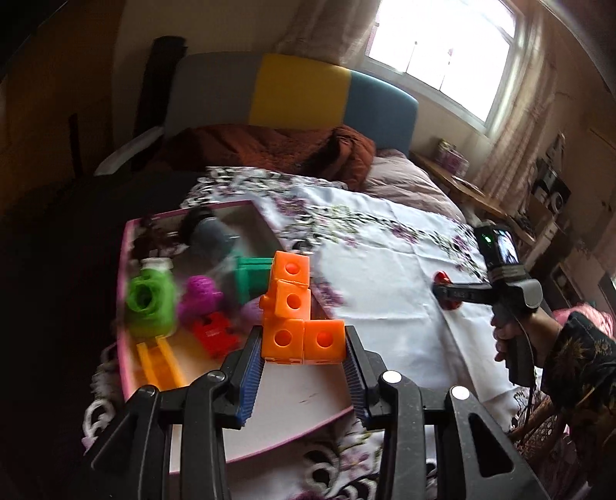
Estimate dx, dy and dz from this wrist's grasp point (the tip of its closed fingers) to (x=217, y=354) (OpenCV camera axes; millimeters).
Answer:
(-72, 38, 51)

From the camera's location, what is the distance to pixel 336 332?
107 mm

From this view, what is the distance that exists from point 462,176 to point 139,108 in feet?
6.244

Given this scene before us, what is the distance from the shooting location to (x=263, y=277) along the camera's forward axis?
231 millimetres

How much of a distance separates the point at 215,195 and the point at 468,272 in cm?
52.6

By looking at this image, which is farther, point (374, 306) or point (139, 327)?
point (374, 306)

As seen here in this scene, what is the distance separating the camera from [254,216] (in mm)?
325

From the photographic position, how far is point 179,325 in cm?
20.3

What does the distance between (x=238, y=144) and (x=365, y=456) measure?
78.2 centimetres

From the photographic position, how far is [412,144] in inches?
46.98

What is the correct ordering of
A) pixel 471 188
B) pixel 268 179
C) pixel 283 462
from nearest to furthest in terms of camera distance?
pixel 283 462
pixel 268 179
pixel 471 188

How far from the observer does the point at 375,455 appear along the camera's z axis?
15.2cm

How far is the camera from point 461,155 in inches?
46.59

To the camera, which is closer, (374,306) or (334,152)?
(374,306)

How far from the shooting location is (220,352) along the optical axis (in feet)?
0.601

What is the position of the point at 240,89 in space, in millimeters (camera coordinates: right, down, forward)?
(-246, -708, 716)

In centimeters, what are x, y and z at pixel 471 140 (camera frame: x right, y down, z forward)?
(118.3, -90.0, 116.9)

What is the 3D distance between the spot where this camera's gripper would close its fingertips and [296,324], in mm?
24

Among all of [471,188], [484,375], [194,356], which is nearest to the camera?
[194,356]

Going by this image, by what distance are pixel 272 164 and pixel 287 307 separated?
607 millimetres

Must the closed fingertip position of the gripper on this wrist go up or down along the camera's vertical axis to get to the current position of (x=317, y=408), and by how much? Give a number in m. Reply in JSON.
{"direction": "down", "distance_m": 0.085}

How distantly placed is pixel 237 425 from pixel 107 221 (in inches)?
15.21

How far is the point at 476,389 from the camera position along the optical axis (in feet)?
0.709

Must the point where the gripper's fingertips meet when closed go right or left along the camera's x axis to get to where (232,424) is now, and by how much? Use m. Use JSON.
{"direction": "left", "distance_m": 0.022}

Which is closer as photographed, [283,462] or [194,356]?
[283,462]

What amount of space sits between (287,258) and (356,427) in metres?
0.160

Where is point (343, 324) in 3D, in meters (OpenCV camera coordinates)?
(0.019, 0.027, 0.109)
